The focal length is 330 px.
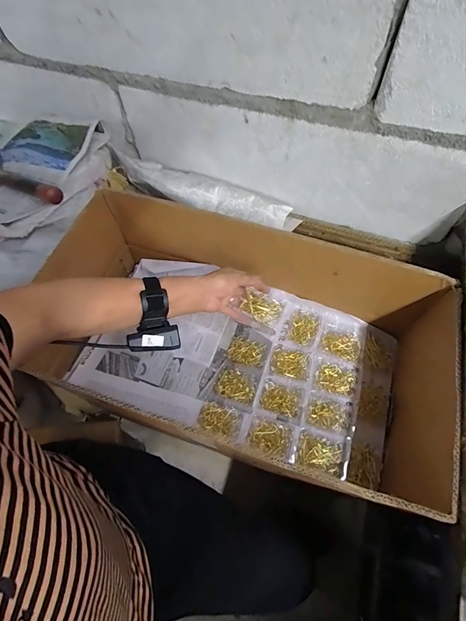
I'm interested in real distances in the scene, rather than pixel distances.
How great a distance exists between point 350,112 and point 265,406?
0.475 metres

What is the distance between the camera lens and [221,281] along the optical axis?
19.15 inches

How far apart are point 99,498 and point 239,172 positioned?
21.65 inches

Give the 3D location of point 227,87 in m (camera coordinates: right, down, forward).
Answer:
(-0.008, -0.332, 0.479)

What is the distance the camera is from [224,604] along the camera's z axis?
0.507 m

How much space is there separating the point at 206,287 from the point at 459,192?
0.414 metres

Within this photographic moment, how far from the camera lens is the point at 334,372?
0.604 m

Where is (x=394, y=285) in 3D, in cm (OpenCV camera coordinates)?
(26.6, -4.1, 53.3)

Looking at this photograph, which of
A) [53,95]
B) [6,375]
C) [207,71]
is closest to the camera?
[6,375]

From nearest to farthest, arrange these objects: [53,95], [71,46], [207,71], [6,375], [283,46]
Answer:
[6,375] < [283,46] < [207,71] < [71,46] < [53,95]

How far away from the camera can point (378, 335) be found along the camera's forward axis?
0.646 metres

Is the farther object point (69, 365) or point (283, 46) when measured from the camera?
point (69, 365)

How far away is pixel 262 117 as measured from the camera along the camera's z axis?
49.6 centimetres

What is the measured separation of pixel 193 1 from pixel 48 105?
1.294ft

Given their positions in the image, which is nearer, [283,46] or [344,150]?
[283,46]

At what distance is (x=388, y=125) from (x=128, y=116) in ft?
1.429

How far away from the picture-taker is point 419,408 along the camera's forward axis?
21.56 inches

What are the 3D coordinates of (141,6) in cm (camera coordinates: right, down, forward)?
(-12.1, -40.4, 42.5)

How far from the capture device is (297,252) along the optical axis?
0.534 meters

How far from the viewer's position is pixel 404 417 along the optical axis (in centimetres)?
55.7

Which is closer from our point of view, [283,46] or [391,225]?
[283,46]

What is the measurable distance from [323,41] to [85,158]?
0.388m

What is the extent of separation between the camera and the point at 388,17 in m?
0.354
